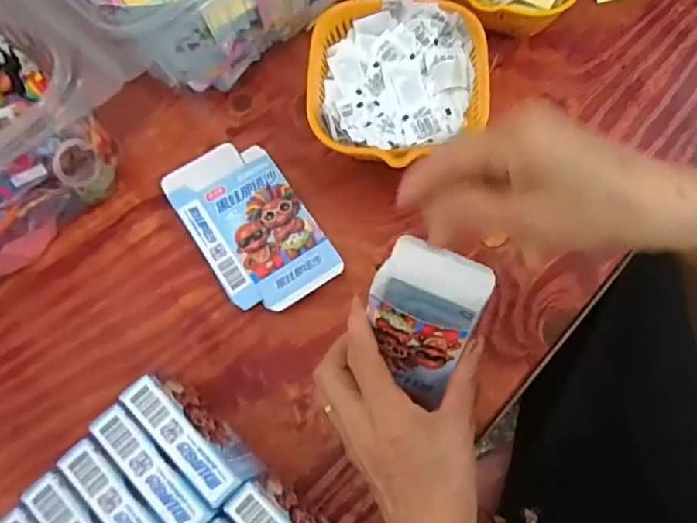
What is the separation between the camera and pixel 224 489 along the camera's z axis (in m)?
0.333

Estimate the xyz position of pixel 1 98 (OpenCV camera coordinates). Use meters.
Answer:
(-0.254, -0.123, 0.435)

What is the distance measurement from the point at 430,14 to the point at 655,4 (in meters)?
0.236

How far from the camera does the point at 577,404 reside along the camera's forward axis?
0.502 meters

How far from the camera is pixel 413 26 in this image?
41.9 cm

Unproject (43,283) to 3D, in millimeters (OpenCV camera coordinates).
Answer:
(-233, 16, 457)

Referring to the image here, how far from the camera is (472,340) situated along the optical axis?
341 mm

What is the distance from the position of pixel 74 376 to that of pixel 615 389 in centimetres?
47.2

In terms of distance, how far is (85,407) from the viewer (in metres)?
0.425

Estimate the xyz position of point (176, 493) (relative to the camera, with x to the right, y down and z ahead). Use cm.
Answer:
(-9.8, 13.6, 33.6)

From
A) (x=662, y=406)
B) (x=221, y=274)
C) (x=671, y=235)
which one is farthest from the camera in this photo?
(x=662, y=406)

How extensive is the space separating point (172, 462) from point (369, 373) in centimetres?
13.0

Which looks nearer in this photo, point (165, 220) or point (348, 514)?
point (348, 514)

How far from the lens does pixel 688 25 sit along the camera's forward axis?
443 millimetres

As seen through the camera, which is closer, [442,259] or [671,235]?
[671,235]

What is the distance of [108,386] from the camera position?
43.0 centimetres

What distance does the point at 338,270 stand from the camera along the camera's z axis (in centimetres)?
41.7

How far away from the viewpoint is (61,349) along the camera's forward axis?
1.448ft

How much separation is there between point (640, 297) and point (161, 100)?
0.488m

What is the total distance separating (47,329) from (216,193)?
163 millimetres

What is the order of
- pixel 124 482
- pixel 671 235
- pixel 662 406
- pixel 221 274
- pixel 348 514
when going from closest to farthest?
pixel 671 235 → pixel 124 482 → pixel 348 514 → pixel 221 274 → pixel 662 406

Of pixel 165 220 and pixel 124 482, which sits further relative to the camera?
pixel 165 220

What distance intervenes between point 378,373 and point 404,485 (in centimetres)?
6.4
